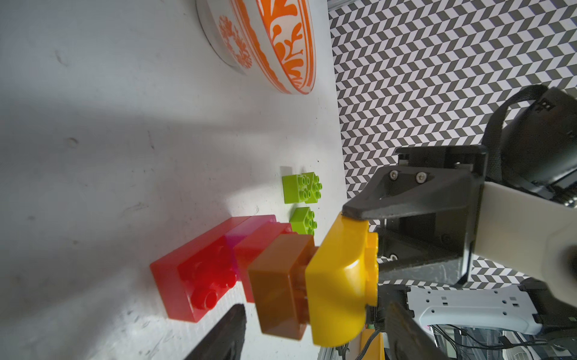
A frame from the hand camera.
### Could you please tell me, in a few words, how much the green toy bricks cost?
Sorry, I can't tell their price.

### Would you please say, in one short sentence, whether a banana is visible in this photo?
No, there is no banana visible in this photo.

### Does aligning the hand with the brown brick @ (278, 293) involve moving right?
no

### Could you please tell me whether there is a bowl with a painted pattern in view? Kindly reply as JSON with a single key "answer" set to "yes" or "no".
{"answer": "yes"}

